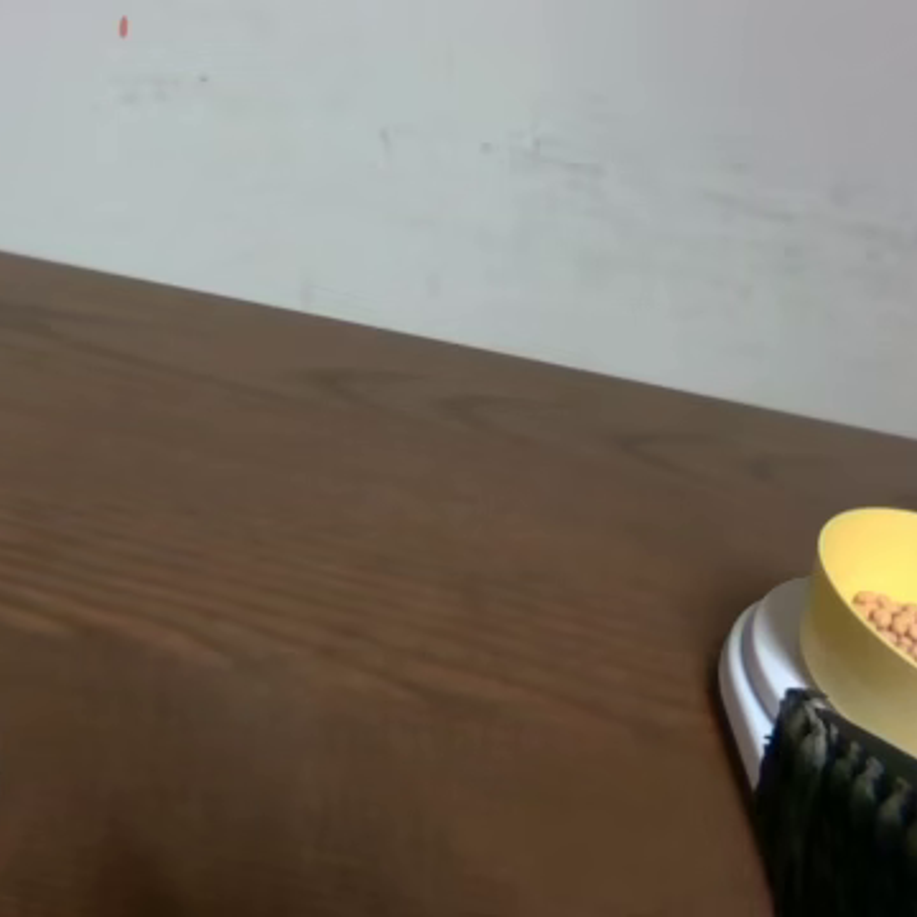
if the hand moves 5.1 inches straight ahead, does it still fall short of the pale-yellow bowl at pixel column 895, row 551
yes
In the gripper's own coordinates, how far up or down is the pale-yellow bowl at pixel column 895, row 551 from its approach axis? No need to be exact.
down by 4 inches
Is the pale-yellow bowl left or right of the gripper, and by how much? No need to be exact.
right by 8 inches
